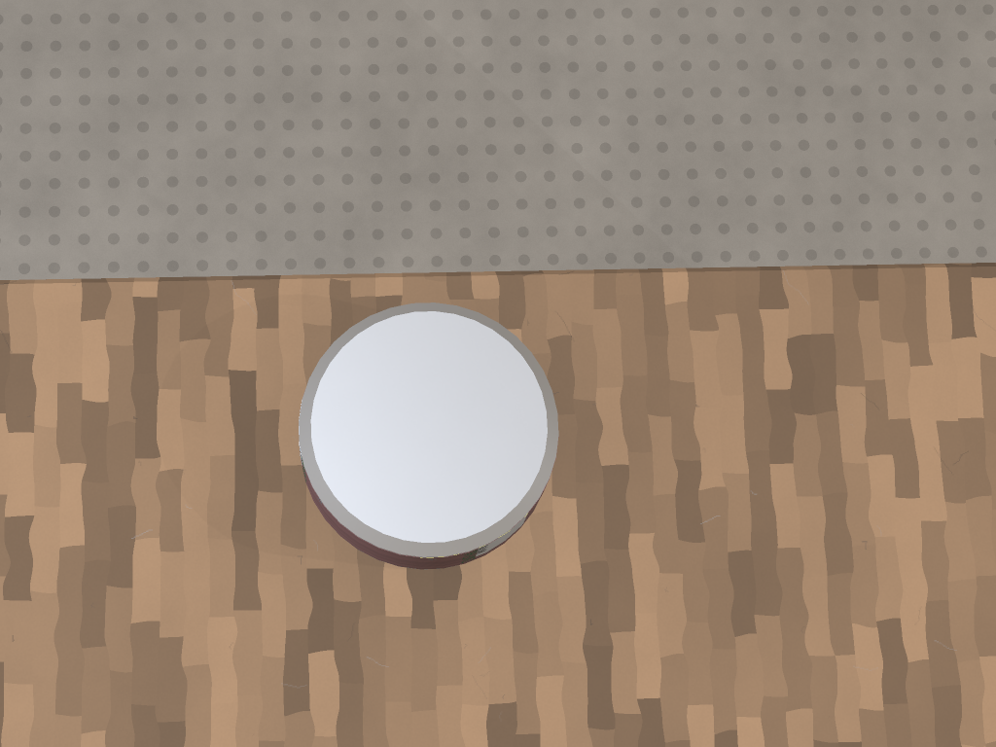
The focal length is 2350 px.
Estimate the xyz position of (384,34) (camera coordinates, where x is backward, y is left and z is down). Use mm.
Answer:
(-1704, 82, -246)

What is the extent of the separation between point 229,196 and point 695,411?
91.1 centimetres

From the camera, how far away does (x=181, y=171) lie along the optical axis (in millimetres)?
1671

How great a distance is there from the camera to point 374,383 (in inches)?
30.14

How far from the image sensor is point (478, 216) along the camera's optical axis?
167.7cm

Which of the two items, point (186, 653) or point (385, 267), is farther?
point (385, 267)

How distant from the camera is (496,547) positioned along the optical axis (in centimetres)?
78.3

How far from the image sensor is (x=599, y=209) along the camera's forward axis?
5.525 ft

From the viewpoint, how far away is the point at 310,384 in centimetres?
76.7

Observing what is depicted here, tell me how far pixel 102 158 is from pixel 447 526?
3.189ft

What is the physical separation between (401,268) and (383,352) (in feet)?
2.952

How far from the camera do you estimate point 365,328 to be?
77.0cm

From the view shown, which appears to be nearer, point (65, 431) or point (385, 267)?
point (65, 431)

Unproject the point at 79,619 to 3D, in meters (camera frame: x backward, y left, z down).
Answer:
(-0.777, 0.138, 0.081)

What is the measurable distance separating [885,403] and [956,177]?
930 millimetres

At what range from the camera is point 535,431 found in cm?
76.5

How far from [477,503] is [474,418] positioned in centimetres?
2.8

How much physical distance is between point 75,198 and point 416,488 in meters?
0.957

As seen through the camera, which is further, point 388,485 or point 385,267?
point 385,267

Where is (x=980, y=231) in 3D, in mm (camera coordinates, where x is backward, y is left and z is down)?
(-1698, -349, -102)

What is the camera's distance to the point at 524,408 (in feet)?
2.516
